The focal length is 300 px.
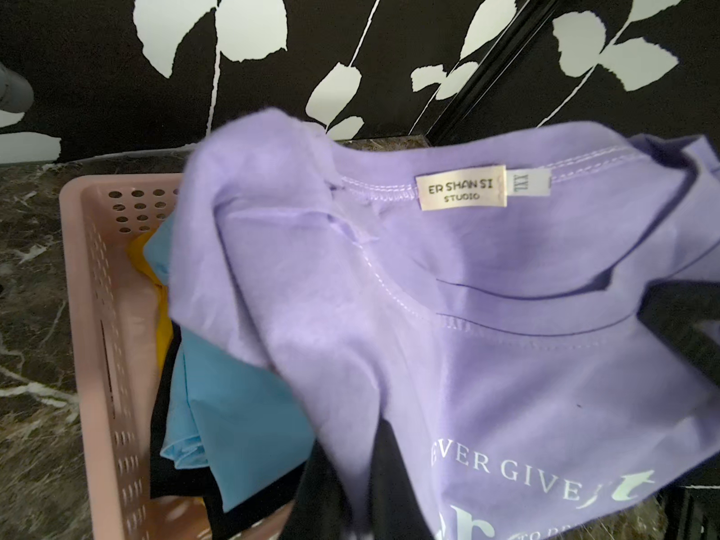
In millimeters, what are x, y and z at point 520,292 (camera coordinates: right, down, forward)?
(73, 9, 138)

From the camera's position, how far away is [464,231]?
0.445 feet

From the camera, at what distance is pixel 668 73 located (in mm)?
393

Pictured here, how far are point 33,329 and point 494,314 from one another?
1.103 feet

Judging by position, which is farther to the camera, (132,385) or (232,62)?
(232,62)

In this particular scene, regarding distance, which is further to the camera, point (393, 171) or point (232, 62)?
point (232, 62)

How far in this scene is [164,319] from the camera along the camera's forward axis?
260 mm

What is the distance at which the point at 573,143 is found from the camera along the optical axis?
4.97 inches

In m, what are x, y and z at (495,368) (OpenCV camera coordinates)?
(0.063, 0.043, 0.143)

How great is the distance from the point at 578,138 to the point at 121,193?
298 millimetres

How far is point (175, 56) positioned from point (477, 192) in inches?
12.24

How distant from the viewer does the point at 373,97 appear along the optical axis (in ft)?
1.498

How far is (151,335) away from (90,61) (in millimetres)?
225

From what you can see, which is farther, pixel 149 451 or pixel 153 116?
pixel 153 116

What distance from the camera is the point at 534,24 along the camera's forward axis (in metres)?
0.473

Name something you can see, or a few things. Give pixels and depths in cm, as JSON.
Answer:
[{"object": "light blue t-shirt", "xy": [230, 406], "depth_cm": 22.5}]

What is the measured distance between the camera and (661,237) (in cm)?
12.1

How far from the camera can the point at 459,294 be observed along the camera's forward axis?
142 mm
